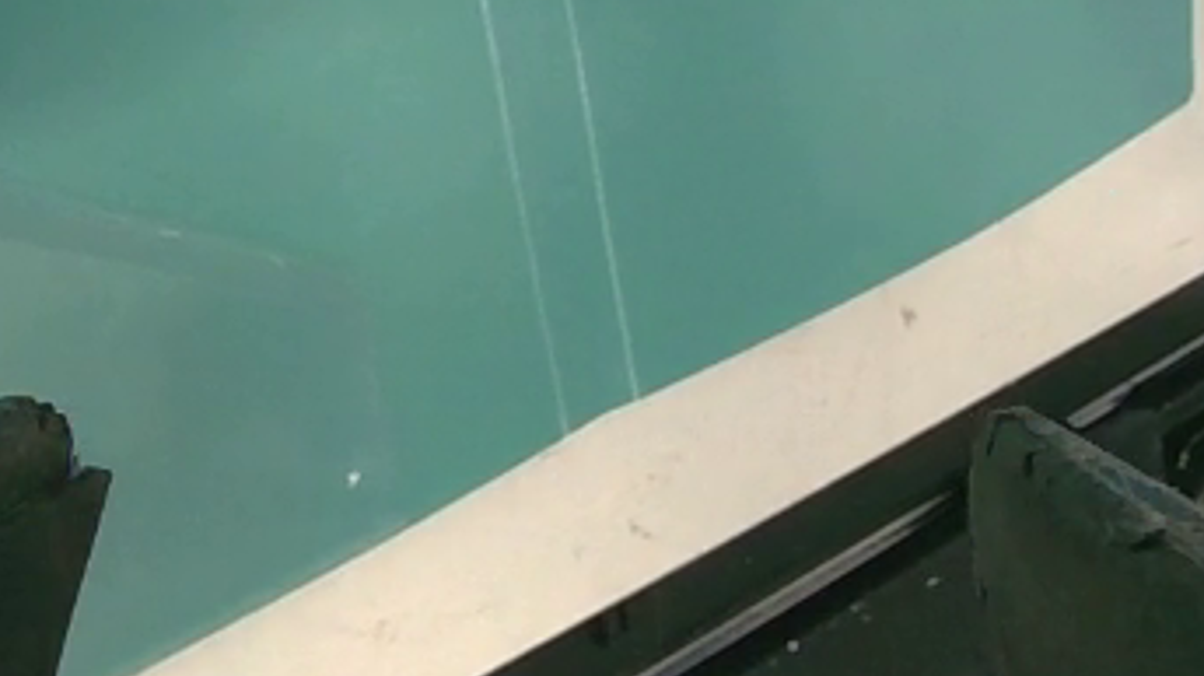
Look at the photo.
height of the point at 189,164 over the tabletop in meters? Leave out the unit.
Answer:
0.000
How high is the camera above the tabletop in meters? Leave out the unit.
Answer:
0.258
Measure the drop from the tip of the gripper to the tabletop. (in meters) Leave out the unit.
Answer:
0.143
